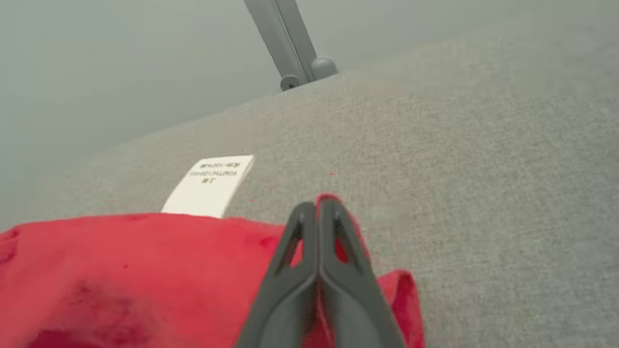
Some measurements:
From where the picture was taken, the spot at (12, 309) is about 17.8 cm away.
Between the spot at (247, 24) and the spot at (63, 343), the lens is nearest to the spot at (63, 343).
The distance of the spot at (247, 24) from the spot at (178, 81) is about 16.9 cm.
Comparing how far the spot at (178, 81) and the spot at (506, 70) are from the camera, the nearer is the spot at (506, 70).
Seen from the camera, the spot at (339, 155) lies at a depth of 27.2 cm.
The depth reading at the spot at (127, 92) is 74.3 cm.
